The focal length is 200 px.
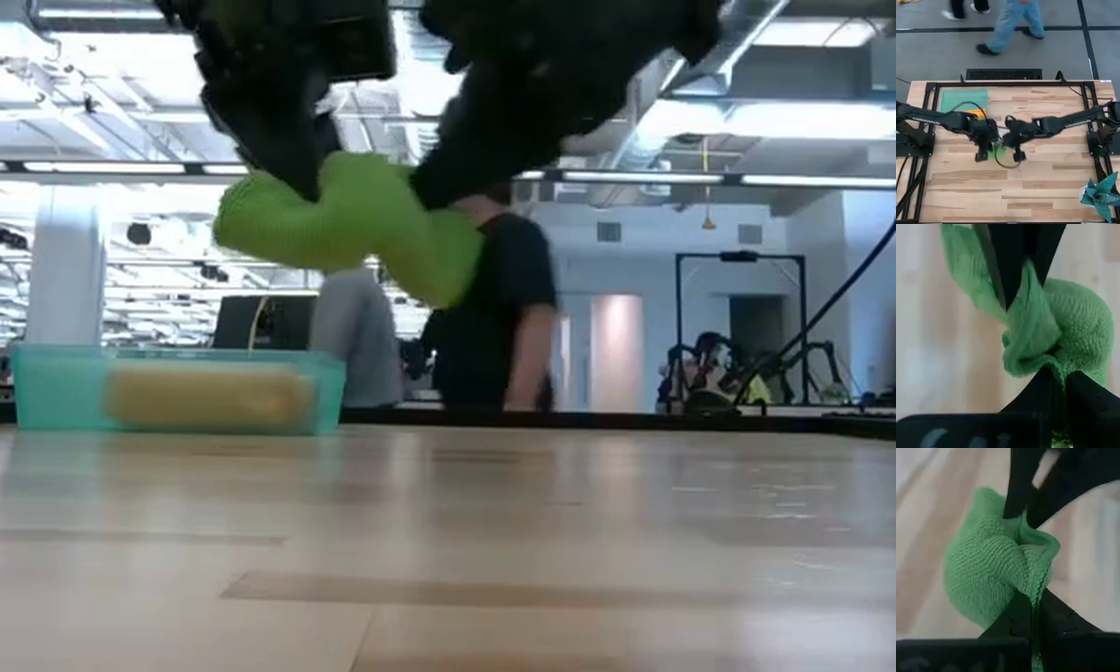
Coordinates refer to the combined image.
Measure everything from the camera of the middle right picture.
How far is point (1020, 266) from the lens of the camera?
0.08 metres

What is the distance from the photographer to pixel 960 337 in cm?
22.3

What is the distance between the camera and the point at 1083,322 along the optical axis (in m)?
0.10

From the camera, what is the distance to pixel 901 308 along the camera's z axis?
22.2 cm

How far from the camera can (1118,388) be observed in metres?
0.23

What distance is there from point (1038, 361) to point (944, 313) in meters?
0.15

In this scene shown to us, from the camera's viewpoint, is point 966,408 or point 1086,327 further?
point 966,408

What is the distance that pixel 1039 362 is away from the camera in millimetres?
99

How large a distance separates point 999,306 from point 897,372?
0.509ft

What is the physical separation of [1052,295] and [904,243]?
199 millimetres

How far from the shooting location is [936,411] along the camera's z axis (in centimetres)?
21.1

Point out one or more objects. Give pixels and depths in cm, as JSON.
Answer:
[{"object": "roll", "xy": [1070, 330], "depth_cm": 10.1}]

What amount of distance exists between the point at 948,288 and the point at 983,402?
12.8 cm

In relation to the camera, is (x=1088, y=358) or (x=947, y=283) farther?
(x=947, y=283)

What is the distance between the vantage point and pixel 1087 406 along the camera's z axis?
6.0 cm

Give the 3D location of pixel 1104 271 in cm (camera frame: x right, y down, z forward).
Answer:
(12.8, -8.7, 25.3)

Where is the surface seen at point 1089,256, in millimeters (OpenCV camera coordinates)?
(107, -105, 253)

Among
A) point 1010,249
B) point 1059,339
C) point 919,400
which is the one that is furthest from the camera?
point 919,400
